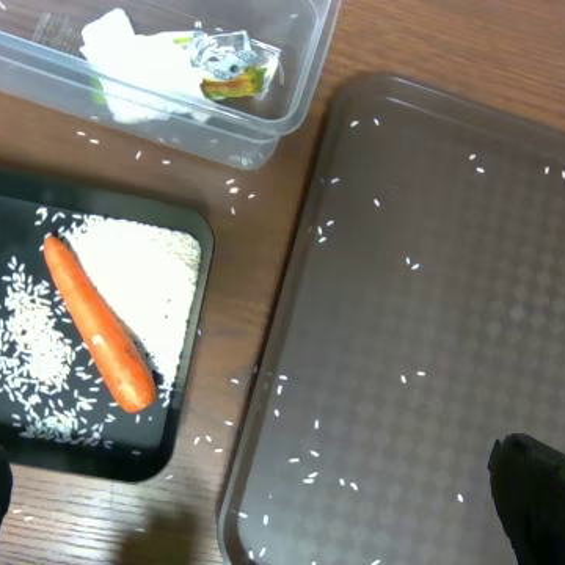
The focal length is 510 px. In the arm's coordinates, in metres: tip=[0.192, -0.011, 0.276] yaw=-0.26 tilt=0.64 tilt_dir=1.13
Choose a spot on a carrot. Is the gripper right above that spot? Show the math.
Carrot: pixel (113, 350)
Where the gripper would land: (195, 393)
Error right in the image ≈ -0.057 m
Error up in the image ≈ 0.029 m
Image right, in the arm's axes = (cos(yaw), sin(yaw)) = (cos(-0.26), sin(-0.26)) = (0.966, -0.257)
Image up, in the arm's axes = (-sin(yaw), cos(yaw)) = (0.257, 0.966)
Move = error right × image right + error up × image up = -0.057 × (0.966, -0.257) + 0.029 × (0.257, 0.966) = (-0.048, 0.043) m
Goal = tip + move = (0.192, -0.011) + (-0.048, 0.043) = (0.144, 0.032) m
Distance to move = √((-0.048)² + 0.043²) = 0.064 m
Lined up (within 0.02 m)? 0.064 ≥ 0.02, so no
